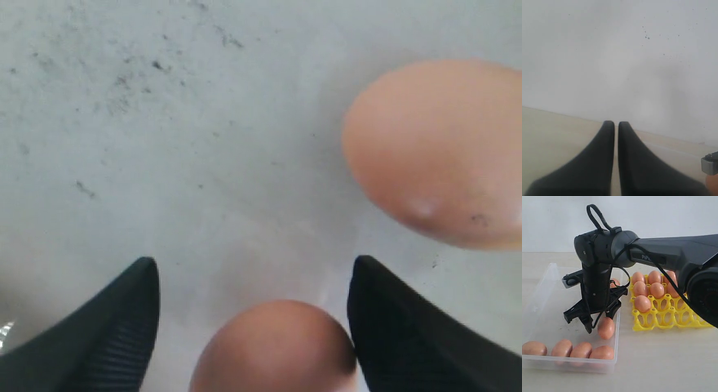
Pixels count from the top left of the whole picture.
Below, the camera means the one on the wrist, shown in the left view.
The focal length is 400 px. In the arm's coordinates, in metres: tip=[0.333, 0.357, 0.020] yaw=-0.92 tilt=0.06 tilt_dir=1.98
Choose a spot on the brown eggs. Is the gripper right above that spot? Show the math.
Brown eggs: at (278, 347)
Going straight down, the gripper lands at: (258, 286)
Gap right in the image ~ 0.006 m
Gap up in the image ~ -0.002 m
Image right, in the arm's axes = (cos(yaw), sin(yaw)) = (cos(-0.92), sin(-0.92)) = (0.606, -0.796)
Image up, in the arm's axes = (-sin(yaw), cos(yaw)) = (0.796, 0.606)
Move = gap right * image right + gap up * image up = 0.006 * (0.606, -0.796) + (-0.002) * (0.796, 0.606) = (0.002, -0.006) m
Target = tip + move = (0.333, 0.357) + (0.002, -0.006) = (0.335, 0.351) m
Length of the move = sqrt(0.002**2 + (-0.006)**2) = 0.006 m
Lined up (within 0.02 m)? 0.006 < 0.02, so yes
